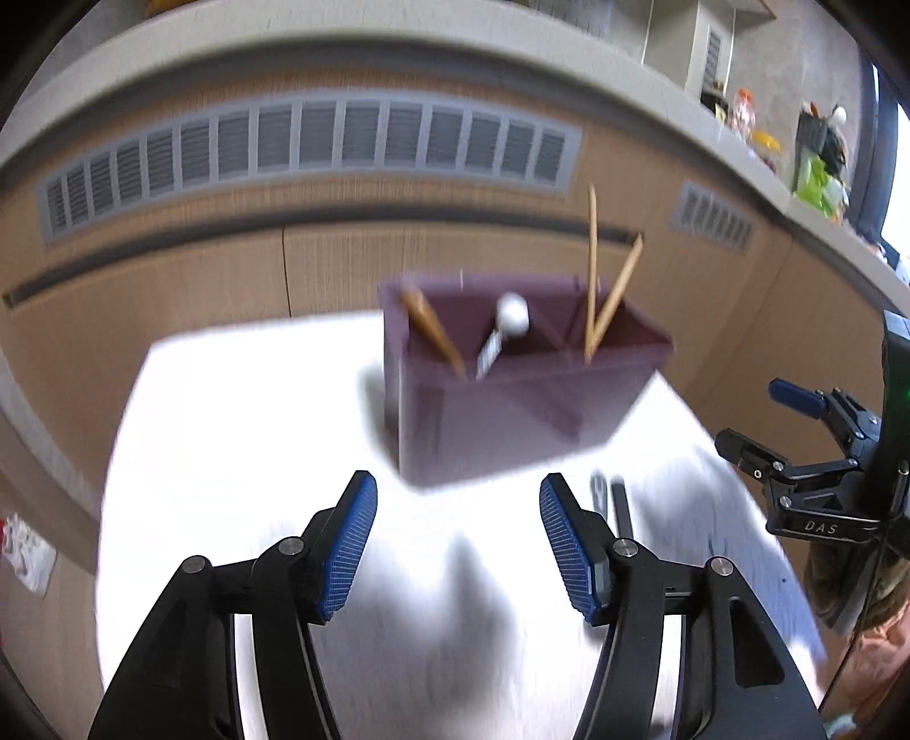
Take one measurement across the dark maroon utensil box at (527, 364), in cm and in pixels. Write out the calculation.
True span ≈ 12.8 cm
Edge pixels: (523, 275), (532, 462)
Span in the image = sqrt((532 - 523)^2 + (462 - 275)^2) = 187 px
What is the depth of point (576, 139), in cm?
28.5
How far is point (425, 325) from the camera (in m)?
0.18
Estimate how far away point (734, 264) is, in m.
0.50
